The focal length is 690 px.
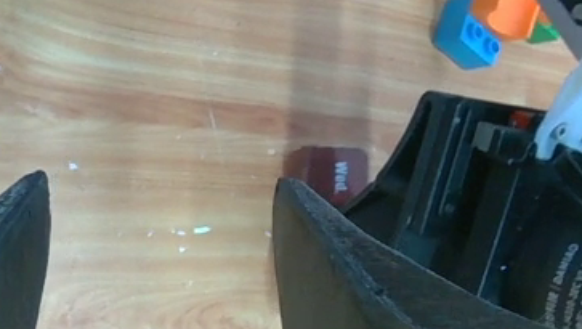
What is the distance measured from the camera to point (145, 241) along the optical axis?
1.002 feet

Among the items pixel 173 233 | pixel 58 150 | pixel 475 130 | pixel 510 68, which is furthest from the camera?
pixel 510 68

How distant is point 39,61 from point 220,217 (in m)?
0.112

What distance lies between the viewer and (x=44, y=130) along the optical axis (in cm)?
27.6

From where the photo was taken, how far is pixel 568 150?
0.837 feet

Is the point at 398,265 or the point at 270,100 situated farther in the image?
the point at 270,100

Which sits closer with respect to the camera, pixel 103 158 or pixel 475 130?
pixel 475 130

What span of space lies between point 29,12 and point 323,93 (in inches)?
6.29

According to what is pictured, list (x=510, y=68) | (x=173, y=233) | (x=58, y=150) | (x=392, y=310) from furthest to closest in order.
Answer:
(x=510, y=68), (x=173, y=233), (x=58, y=150), (x=392, y=310)

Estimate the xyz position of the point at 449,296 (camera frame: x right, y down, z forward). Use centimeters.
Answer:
(2.0, 1.7, 9.5)

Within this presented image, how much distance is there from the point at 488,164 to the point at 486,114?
0.017 meters

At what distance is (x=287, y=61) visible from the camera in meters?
0.354

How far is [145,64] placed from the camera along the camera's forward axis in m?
0.304

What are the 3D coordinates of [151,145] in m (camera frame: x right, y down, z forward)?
(-0.063, -0.009, 0.307)

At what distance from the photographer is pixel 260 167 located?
0.344m

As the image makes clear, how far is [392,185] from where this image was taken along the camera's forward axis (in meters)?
0.270

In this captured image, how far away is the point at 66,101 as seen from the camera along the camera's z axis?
0.923 ft

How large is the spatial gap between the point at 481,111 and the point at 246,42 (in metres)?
0.130

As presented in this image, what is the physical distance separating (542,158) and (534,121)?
1.4 cm

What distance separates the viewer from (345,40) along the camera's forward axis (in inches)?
14.89

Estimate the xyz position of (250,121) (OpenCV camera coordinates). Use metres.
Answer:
(-0.020, -0.021, 0.341)

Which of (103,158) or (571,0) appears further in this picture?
(103,158)

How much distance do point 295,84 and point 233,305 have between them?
114 mm
